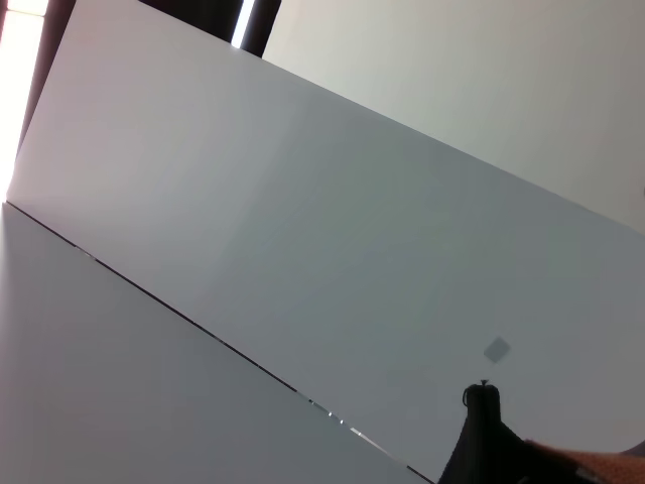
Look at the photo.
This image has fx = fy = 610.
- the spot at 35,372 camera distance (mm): 736
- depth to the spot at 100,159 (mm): 999
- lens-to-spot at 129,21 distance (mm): 966
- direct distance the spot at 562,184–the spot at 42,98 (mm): 1212
